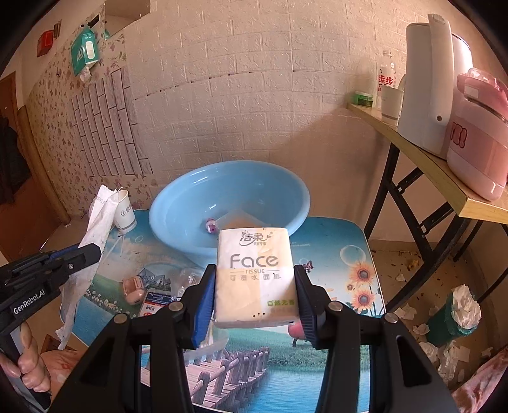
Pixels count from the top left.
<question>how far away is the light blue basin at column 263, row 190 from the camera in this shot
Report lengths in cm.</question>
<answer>38.4 cm</answer>
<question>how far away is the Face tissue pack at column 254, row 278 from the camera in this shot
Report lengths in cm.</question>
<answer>10.6 cm</answer>
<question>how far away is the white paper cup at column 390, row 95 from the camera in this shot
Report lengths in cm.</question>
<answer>26.4 cm</answer>
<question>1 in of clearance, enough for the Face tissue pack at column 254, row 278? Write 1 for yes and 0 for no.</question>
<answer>0</answer>
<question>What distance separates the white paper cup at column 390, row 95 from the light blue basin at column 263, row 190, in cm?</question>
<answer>34.7 cm</answer>
